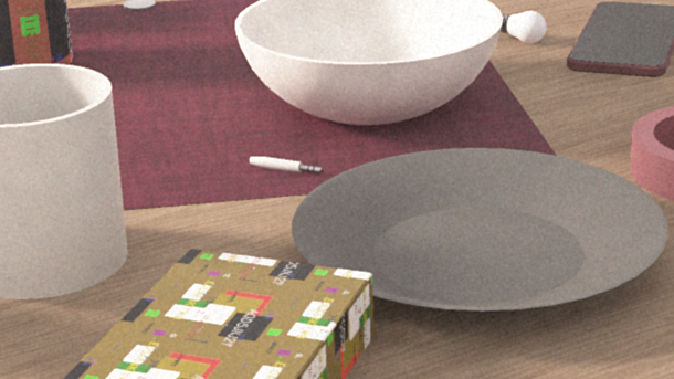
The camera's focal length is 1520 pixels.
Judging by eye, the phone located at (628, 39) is 109.2 cm from the camera.
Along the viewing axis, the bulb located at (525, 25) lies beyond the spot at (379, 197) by 25.4 cm.
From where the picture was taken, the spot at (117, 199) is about 79.5 cm away.
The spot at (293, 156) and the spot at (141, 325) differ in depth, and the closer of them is the spot at (141, 325).
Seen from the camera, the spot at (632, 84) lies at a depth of 103.1 cm.
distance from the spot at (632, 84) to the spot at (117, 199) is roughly 40.1 cm
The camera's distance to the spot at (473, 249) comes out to 80.3 cm.
